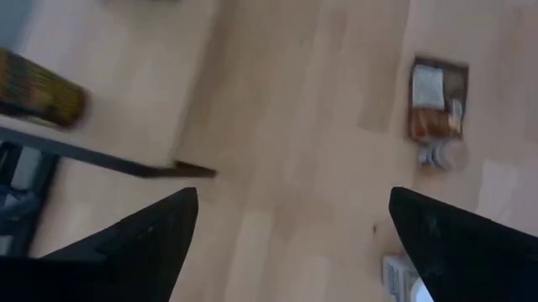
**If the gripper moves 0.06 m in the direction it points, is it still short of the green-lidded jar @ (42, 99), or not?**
Yes.

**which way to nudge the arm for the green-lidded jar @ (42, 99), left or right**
Pretty sure it's left.

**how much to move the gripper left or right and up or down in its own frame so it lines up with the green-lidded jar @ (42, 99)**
Go 0.202 m to the left and 0.022 m up.

